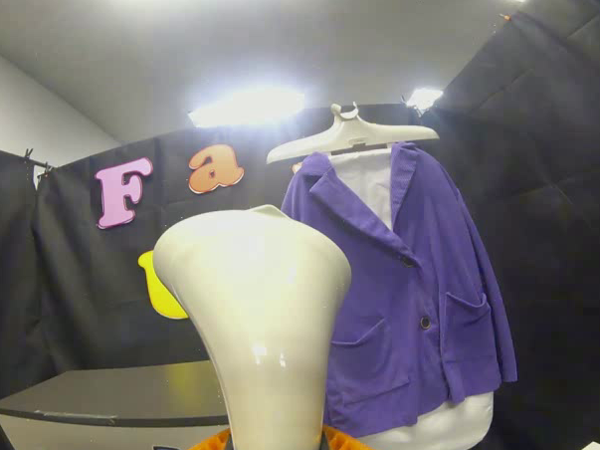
est. distance the point at 469,185 to the cream-white garment steamer at pixel 266,315 ... 1299 millimeters.
est. distance the grey cabinet at pixel 116,416 to the point at 20,260 ... 1088 millimeters.
est. distance the purple jacket at pixel 415,306 to the point at 159,366 ... 544 millimeters.
est. distance the point at 129,211 to the point at 194,87 ... 1963 millimeters.
est. distance the point at 354,193 to the point at 125,260 ... 953 millimeters.
depth at the grey cabinet at pixel 116,416 ... 327 millimeters.
depth of the purple jacket at pixel 415,306 ... 541 millimeters.
